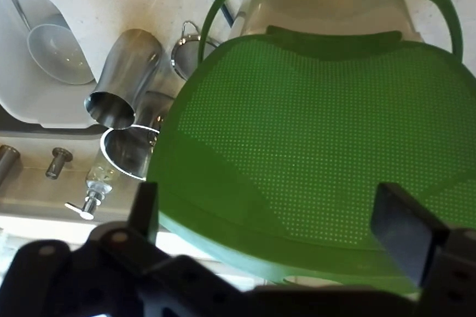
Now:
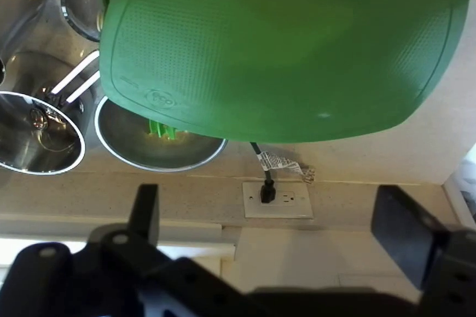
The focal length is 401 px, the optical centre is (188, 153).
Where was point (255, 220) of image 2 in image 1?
hidden
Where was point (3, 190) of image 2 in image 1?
[125, 191]
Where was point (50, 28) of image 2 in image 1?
[163, 74]
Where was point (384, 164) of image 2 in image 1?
hidden
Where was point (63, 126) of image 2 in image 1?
hidden
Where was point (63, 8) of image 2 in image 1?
[172, 61]
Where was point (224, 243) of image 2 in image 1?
hidden
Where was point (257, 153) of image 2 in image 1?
hidden
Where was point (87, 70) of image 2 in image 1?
hidden
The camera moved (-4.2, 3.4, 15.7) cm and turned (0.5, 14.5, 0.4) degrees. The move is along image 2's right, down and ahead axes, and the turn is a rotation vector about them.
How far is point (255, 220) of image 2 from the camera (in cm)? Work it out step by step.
In image 1: hidden, so can't triangulate
Depth by eye ≈ 72.1 cm
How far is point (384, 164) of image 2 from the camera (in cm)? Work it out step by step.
In image 1: hidden, so can't triangulate
Depth by eye ≈ 72.8 cm
